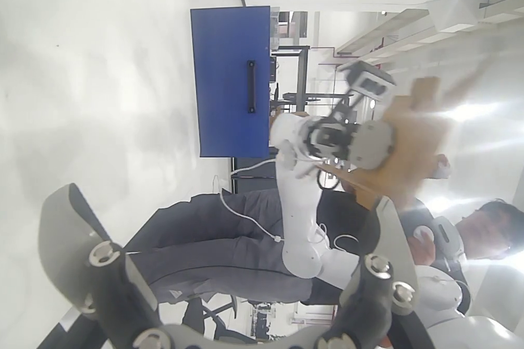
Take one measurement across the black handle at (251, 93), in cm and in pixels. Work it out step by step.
Actual size ~ 13.8 cm
Edge pixels: (251, 60), (251, 113)
Size in the image = 113 - 60 = 53 px
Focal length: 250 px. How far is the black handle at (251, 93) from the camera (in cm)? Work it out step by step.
Depth = focal length * actual size / size in the image = 250 * 13.8 / 53 = 65.1 cm
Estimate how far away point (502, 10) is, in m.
3.434
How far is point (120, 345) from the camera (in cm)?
6.1
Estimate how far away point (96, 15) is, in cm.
25.9
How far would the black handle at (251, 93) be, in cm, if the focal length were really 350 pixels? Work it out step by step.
Depth = focal length * actual size / size in the image = 350 * 13.8 / 53 = 91.1 cm
